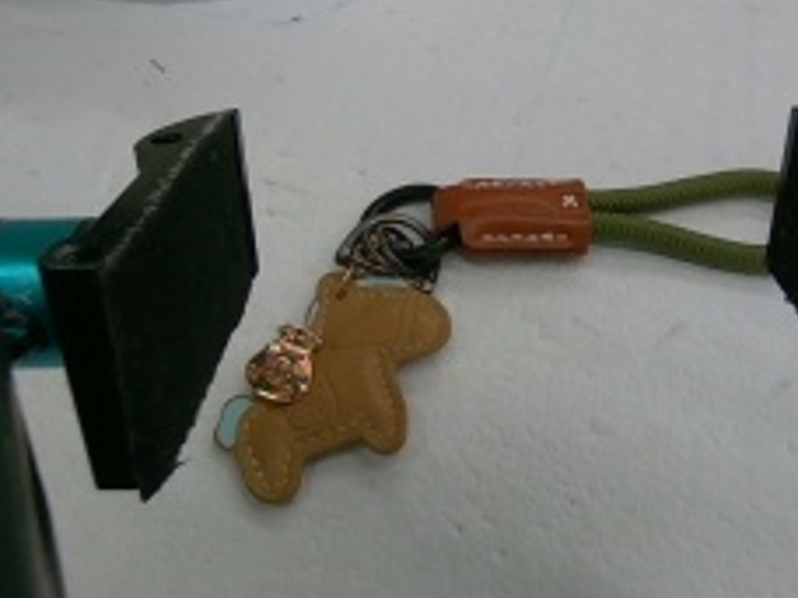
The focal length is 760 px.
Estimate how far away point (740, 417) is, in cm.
16.5
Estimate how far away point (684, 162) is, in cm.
21.3
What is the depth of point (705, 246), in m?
0.19
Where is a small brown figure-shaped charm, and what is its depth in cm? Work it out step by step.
Pixel: (383, 323)
Endpoints: (252, 494), (420, 291)
Size in pixels = sqrt((420 - 252)^2 + (494 - 291)^2) = 264 px
Actual size: about 5.7 cm
Distance = focal length * actual size / size in pixels = 760 * 5.7 / 264 = 16.4 cm
